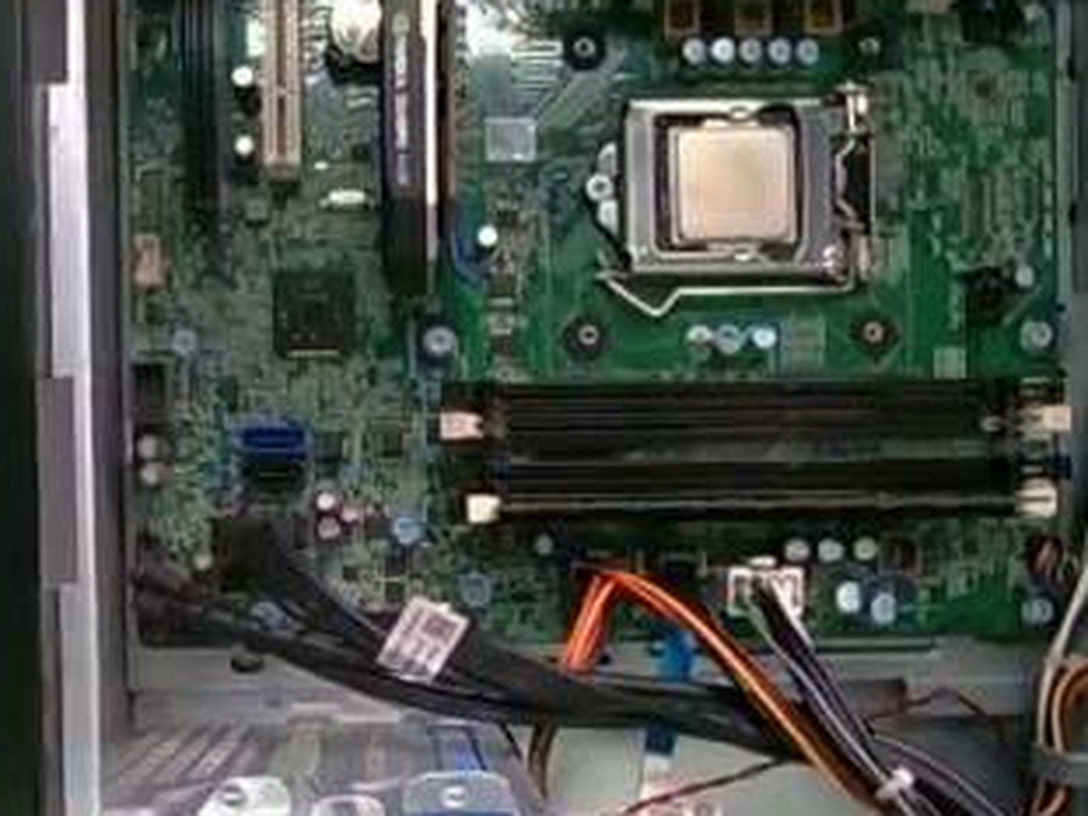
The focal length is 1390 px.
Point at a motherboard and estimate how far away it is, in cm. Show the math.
Location: (589, 85)
Edges: (131, 187), (1058, 187)
Apparent size = 1058 − 131 = 927 px
Physical size ≈ 24.2 cm
Depth = focal length × physical size ÷ apparent size = 1390 × 24.2 ÷ 927 = 36.3 cm
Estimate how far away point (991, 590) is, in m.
0.365
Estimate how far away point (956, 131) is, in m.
0.360
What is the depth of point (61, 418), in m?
0.210
